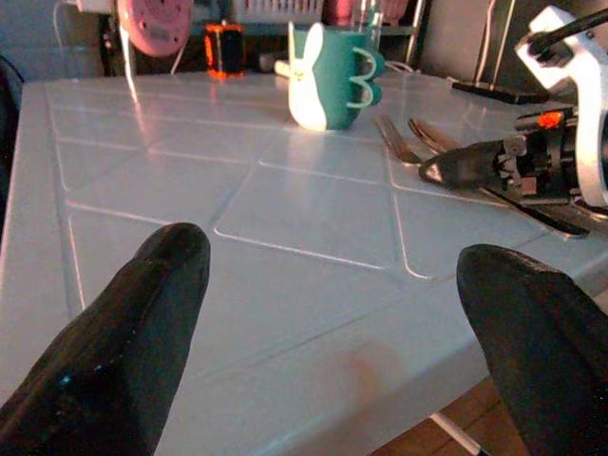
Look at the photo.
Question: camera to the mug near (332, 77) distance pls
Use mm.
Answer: 368 millimeters

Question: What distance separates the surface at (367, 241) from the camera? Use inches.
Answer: 8.8 inches

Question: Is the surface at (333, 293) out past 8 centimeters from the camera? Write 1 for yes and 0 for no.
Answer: 1

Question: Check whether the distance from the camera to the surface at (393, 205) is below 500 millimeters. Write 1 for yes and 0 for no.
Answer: 1

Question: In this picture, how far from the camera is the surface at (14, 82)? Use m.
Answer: 0.767 meters

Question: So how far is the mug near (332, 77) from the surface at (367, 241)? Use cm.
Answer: 20.8 centimeters

